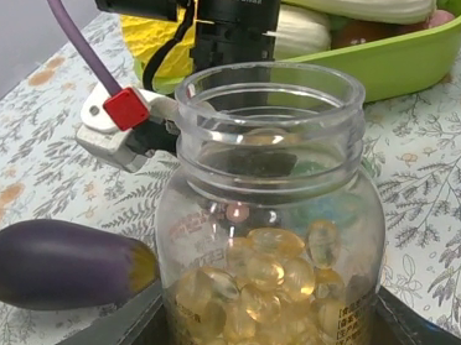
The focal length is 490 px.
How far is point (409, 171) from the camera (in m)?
0.435
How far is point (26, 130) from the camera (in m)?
0.623
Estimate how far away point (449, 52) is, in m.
0.462
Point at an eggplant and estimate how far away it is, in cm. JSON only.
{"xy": [40, 264], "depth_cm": 36.8}
